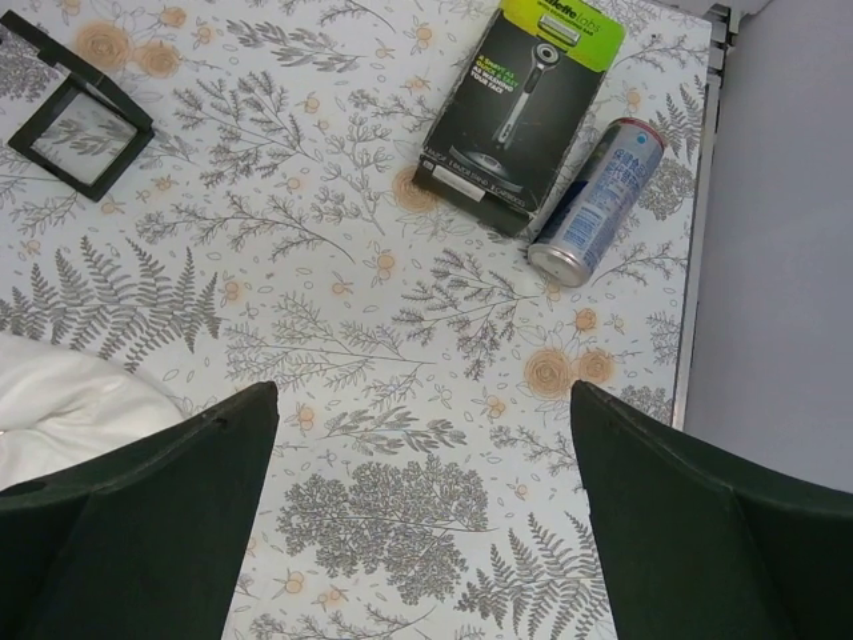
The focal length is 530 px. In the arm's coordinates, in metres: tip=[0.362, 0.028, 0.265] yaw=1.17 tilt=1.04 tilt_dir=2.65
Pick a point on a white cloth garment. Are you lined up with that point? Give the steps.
White cloth garment: pixel (72, 407)
Going straight down, the gripper lands at: (372, 403)
Error right in the image ≈ -0.206 m
Error up in the image ≈ -0.005 m
Image right, in the arm's axes = (cos(yaw), sin(yaw)) = (cos(1.17), sin(1.17)) = (0.390, 0.921)
Image up, in the arm's axes = (-sin(yaw), cos(yaw)) = (-0.921, 0.390)
Move = error right × image right + error up × image up = -0.206 × (0.390, 0.921) + (-0.005) × (-0.921, 0.390) = (-0.076, -0.192) m
New position = tip + move = (0.362, 0.028) + (-0.076, -0.192) = (0.286, -0.164) m
Distance to move = √((-0.076)² + (-0.192)²) = 0.206 m
Lined up (within 0.02 m)? 0.206 ≥ 0.02, so no
